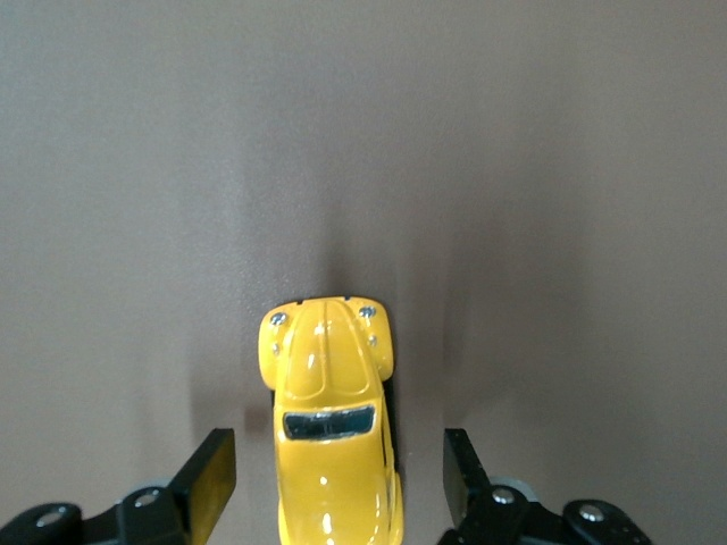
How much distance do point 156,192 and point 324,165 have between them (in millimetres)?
64

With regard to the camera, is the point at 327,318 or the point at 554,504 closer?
the point at 327,318

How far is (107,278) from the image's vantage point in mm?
166

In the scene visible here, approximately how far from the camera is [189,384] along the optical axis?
17.0 cm

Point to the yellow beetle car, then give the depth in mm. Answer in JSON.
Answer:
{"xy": [331, 437], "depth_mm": 138}

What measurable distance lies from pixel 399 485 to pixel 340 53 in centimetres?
16.2

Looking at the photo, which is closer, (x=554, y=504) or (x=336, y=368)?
(x=336, y=368)

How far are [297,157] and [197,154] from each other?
1.47 inches

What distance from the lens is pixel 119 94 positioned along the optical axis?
0.162 metres

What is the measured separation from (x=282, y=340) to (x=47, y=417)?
103mm

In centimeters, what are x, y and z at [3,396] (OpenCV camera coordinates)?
(-14.0, 4.6, 16.8)

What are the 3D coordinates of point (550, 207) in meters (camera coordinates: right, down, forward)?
(0.071, -0.027, 0.170)

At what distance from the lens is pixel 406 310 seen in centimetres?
17.1

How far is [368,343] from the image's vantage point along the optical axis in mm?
151

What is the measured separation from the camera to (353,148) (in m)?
0.166

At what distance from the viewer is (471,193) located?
6.63 inches

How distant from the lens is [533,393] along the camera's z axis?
17.5 cm

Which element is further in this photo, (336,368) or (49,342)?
(49,342)
